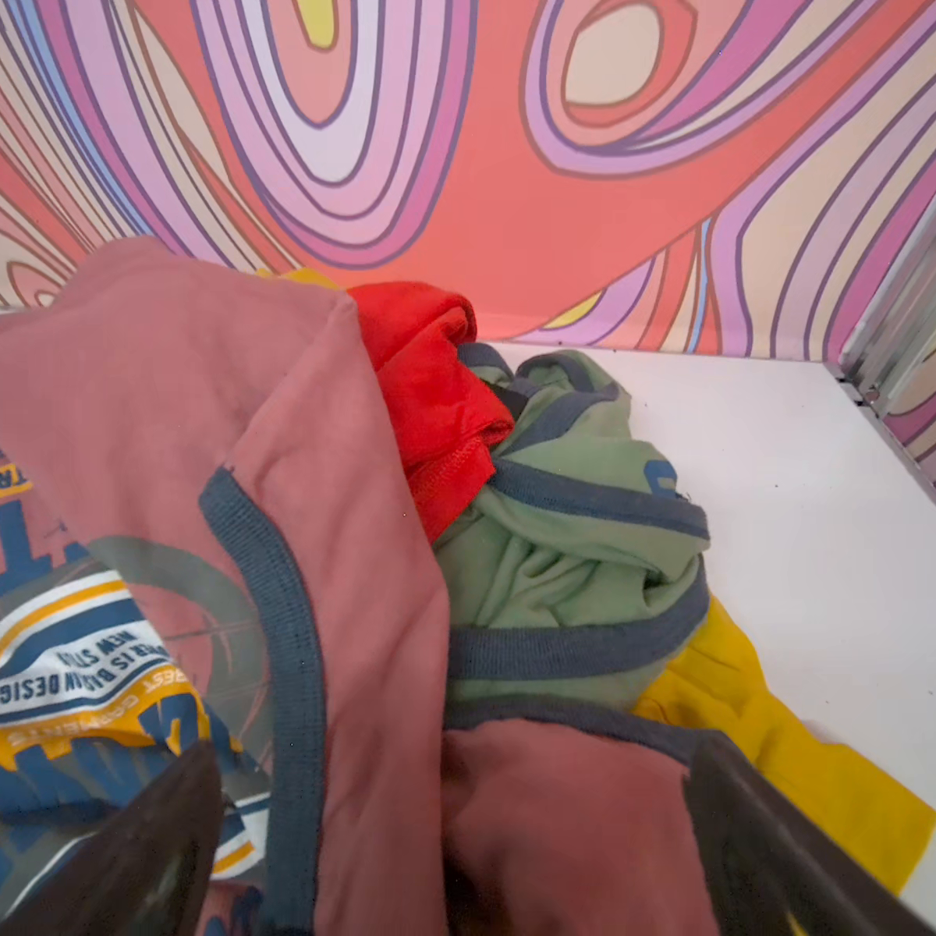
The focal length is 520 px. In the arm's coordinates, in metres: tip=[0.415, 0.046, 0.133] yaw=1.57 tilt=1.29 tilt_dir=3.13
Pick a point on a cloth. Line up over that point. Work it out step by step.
Cloth: pixel (708, 690)
Going straight down, the gripper lands at: (434, 847)
Offset right in the picture ≈ 0.105 m
Offset up in the picture ≈ 0.056 m
Picture right, in the arm's axes = (cos(yaw), sin(yaw)) = (cos(1.57), sin(1.57)) = (0.001, 1.000)
Picture up, in the arm's axes = (-sin(yaw), cos(yaw)) = (-1.000, 0.001)
Move = offset right * picture right + offset up * picture up = 0.105 * (0.001, 1.000) + 0.056 * (-1.000, 0.001) = (-0.056, 0.105) m
Goal = tip + move = (0.415, 0.046) + (-0.056, 0.105) = (0.359, 0.151) m
Length of the move = sqrt((-0.056)^2 + 0.105^2) = 0.119 m
Lined up before the move (within 0.02 m)? 0.119 >= 0.02, so no
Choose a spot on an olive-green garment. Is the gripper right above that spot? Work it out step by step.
Olive-green garment: pixel (568, 557)
Going straight down, the gripper lands at: (434, 847)
Offset right in the picture ≈ 0.050 m
Offset up in the picture ≈ 0.088 m
Picture right, in the arm's axes = (cos(yaw), sin(yaw)) = (cos(1.57), sin(1.57)) = (0.001, 1.000)
Picture up, in the arm's axes = (-sin(yaw), cos(yaw)) = (-1.000, 0.001)
Move = offset right * picture right + offset up * picture up = 0.050 * (0.001, 1.000) + 0.088 * (-1.000, 0.001) = (-0.088, 0.050) m
Goal = tip + move = (0.415, 0.046) + (-0.088, 0.050) = (0.327, 0.096) m
Length of the move = sqrt((-0.088)^2 + 0.050^2) = 0.101 m
Lined up (within 0.02 m)? 0.101 >= 0.02, so no
